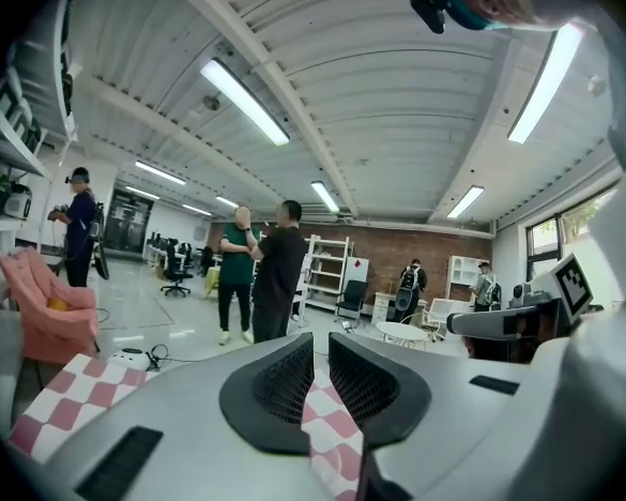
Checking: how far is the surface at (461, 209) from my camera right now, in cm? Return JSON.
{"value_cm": 218.9}
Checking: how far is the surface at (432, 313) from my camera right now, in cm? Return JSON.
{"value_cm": 268.2}
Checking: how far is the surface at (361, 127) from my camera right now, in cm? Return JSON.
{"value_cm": 171.7}
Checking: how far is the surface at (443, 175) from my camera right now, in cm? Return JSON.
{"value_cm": 205.7}
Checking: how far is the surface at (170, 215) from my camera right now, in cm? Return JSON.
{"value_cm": 449.3}
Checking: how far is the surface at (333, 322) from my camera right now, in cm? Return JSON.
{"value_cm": 325.5}
